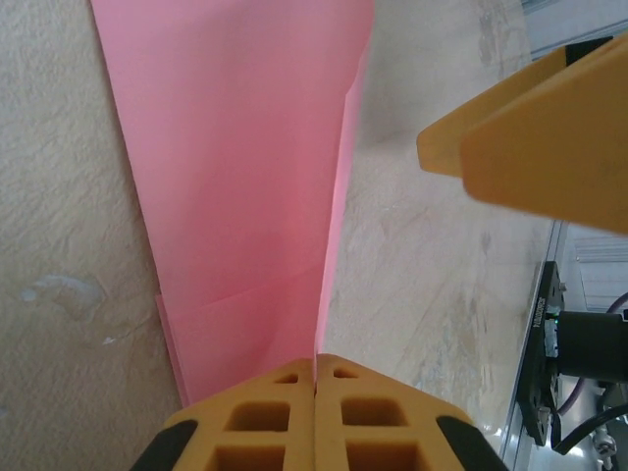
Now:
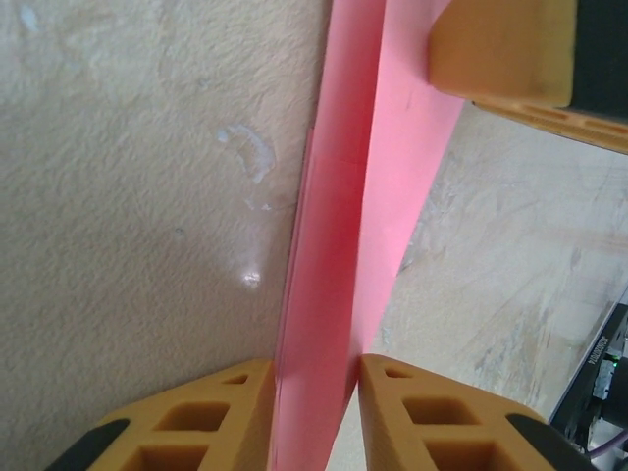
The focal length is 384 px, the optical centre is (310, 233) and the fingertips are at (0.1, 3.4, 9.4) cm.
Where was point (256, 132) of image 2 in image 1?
[71, 275]
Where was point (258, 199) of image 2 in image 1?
[96, 337]
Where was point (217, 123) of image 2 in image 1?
[17, 285]
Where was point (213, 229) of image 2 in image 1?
[46, 388]
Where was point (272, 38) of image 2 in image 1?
[62, 181]
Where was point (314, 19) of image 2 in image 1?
[108, 145]
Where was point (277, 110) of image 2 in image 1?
[90, 244]
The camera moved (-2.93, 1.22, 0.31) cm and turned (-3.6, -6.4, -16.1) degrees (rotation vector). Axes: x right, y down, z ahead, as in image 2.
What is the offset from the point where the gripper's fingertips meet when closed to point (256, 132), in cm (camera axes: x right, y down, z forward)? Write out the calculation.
In image 1: (71, 275)
Lens distortion: small
Corrected for the turn = (71, 275) rotated by (3.6, 6.4, 16.1) degrees = (127, 191)
Disparity in x = 127 − 256 = -129 px
Pixels from centre = 127 − 310 = -183 px
Depth = (focal length × move right − pixels from centre × move ahead) / disparity = (384 × (-2.93) − (-183) × 0.31) / (-129) = (-1125.12 − (-56.73)) / (-129) = -1068.39 / (-129) = 8.3 cm
Right of the camera = (x − centre x) × depth / focal length = (256 − 310) × 8.3 / 384 = -1.2 cm
Down from the camera = (y − centre y) × depth / focal length = (132 − 233) × 8.3 / 384 = -2.2 cm
From the fingertips = (right, down, depth) − fingertips = (-1.2, -2.2, 8.3) − (0.1, 3.4, 9.4) = (-1.3, -5.6, -1.1) cm
Between the fingers? no
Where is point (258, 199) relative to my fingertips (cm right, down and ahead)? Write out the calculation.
In image 1: (96, 337)
Lens distortion: small
Corrected for the turn = (96, 337) rotated by (3.6, 6.4, 16.1) degrees = (135, 254)
Disparity in x = 135 − 258 = -123 px
Pixels from centre = 135 − 310 = -175 px
Depth = (focal length × move right − pixels from centre × move ahead) / disparity = (384 × (-2.93) − (-175) × 0.31) / (-123) = (-1125.12 − (-54.25)) / (-123) = -1070.87 / (-123) = 8.7 cm
Right of the camera = (x − centre x) × depth / focal length = (258 − 310) × 8.7 / 384 = -1.2 cm
Down from the camera = (y − centre y) × depth / focal length = (199 − 233) × 8.7 / 384 = -0.8 cm
From the fingertips = (right, down, depth) − fingertips = (-1.2, -0.8, 8.7) − (0.1, 3.4, 9.4) = (-1.3, -4.2, -0.7) cm
Between the fingers? no
